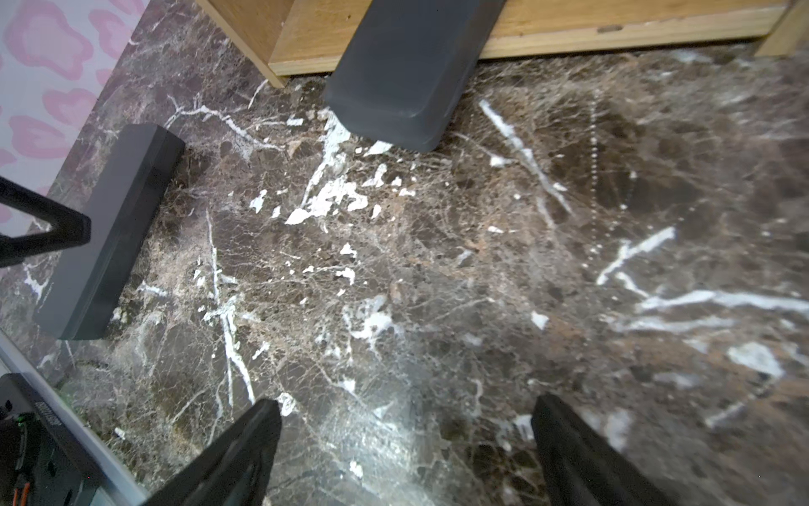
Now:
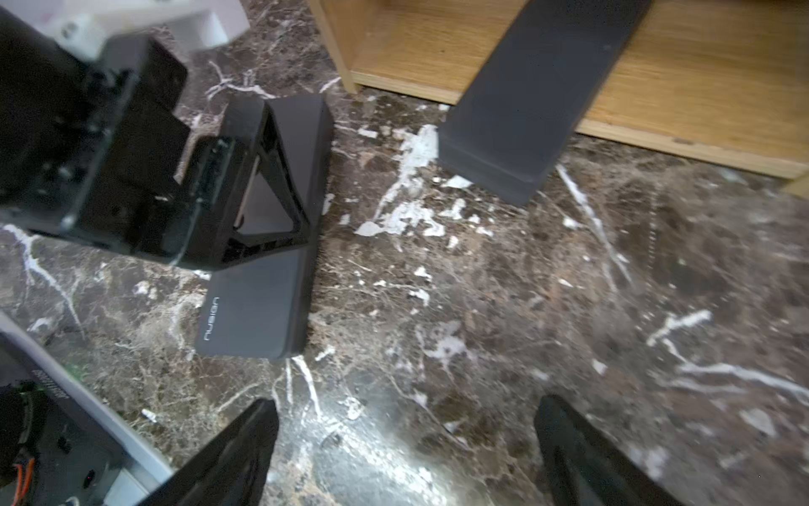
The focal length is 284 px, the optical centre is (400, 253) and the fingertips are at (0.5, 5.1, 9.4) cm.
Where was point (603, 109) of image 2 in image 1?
[513, 21]
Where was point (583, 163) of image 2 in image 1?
[508, 92]
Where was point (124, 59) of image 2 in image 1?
out of view
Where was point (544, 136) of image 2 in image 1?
[430, 64]
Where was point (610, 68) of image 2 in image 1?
out of view
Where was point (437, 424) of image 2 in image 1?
[367, 411]
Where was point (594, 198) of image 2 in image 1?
[522, 127]
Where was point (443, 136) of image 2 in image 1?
[329, 97]
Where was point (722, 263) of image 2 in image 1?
[686, 165]
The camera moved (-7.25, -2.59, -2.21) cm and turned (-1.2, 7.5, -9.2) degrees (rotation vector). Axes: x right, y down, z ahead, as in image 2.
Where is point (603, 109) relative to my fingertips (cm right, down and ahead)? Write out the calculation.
Same point in image 1: (513, 21)
Lens distortion: small
Without the rotation = (513, 21) rotated by (1.2, -7.5, 9.2) degrees = (508, 40)
Disparity in x = 508 − 603 = -95 px
Pixels from centre = 508 − 400 = 108 px
Depth = (focal length × move right − pixels from centre × move ahead) ÷ disparity = (284 × (-7.25) − 108 × (-2.21)) ÷ (-95) = (-2059 − (-238.68)) ÷ (-95) = -1820.32 ÷ (-95) = 19.2 cm
Right of the camera ≈ 13.8 cm
Down from the camera ≈ -9.2 cm
From the fingertips = (right, down, depth) − fingertips = (13.8, -9.2, 19.2) − (0.5, 5.1, 9.4) = (13.3, -14.3, 9.8) cm
If I closed now, would that point be between the fingertips? no
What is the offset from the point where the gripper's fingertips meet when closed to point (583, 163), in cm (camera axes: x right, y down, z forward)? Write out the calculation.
Same point in image 1: (508, 92)
Lens distortion: small
Without the rotation = (508, 92) rotated by (1.2, -7.5, 9.2) degrees = (492, 107)
Disparity in x = 492 − 583 = -91 px
Pixels from centre = 492 − 400 = 92 px
Depth = (focal length × move right − pixels from centre × move ahead) ÷ disparity = (284 × (-7.25) − 92 × (-2.21)) ÷ (-91) = (-2059 − (-203.32)) ÷ (-91) = -1855.68 ÷ (-91) = 20.4 cm
Right of the camera ≈ 13.2 cm
Down from the camera ≈ -6.0 cm
From the fingertips = (right, down, depth) − fingertips = (13.2, -6.0, 20.4) − (0.5, 5.1, 9.4) = (12.7, -11.1, 11.0) cm
If I closed now, would that point be between the fingertips? no
